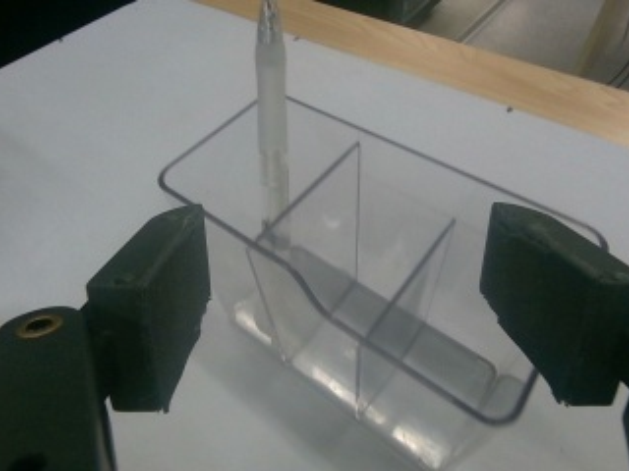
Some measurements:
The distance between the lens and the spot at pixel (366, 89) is 33.9 cm.
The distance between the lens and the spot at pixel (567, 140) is 29.0 cm.
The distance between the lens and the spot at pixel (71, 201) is 28.1 cm.
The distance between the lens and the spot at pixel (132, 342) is 6.9 cm.
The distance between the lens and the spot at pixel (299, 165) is 17.8 cm.
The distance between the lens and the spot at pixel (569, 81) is 36.5 cm.
